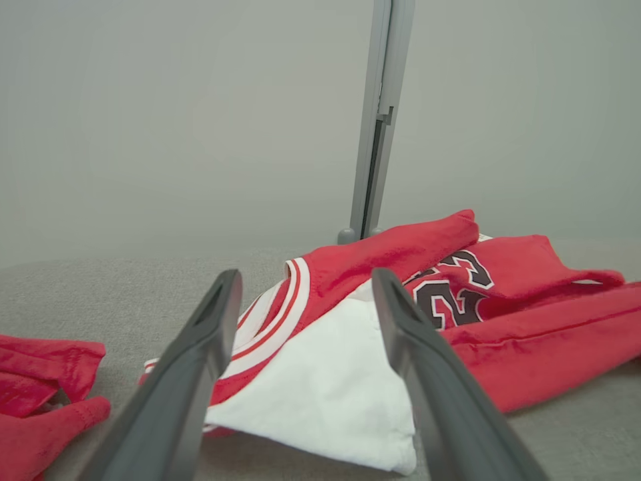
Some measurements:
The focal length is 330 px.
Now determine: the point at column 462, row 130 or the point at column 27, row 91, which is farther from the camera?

The point at column 462, row 130

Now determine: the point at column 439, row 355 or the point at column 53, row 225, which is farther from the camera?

The point at column 53, row 225

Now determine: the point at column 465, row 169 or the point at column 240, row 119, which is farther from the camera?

The point at column 465, row 169

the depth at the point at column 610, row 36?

629 millimetres

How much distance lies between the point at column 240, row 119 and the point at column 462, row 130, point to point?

440 millimetres

